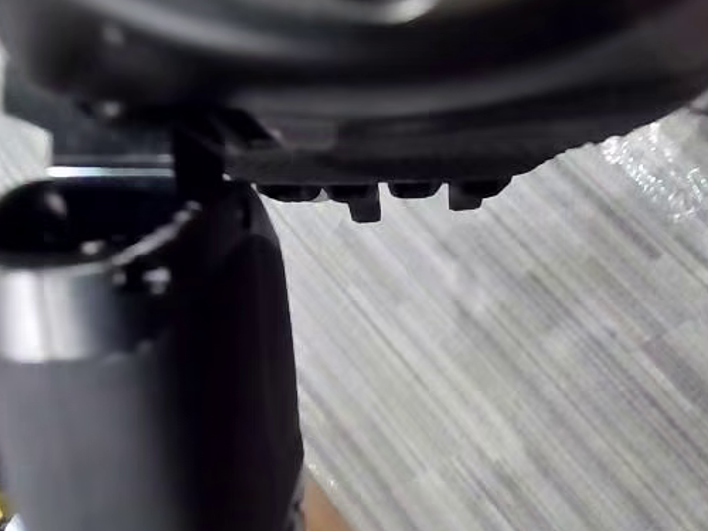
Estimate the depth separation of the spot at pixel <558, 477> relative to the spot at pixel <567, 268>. 10.9 cm
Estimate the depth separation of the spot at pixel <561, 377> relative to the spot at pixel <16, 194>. 68.8 cm
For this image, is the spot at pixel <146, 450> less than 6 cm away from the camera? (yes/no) yes
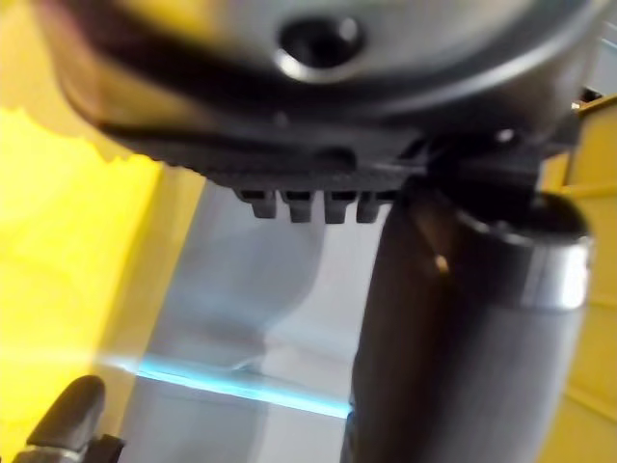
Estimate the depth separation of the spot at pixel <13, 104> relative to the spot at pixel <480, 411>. 7.0 cm
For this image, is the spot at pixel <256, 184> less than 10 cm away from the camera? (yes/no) yes
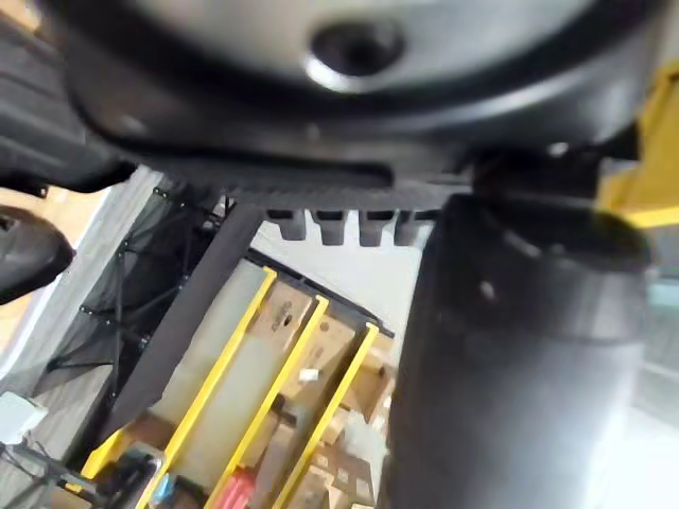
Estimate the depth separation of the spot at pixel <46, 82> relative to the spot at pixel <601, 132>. 25.6 cm
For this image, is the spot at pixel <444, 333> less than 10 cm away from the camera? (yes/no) yes
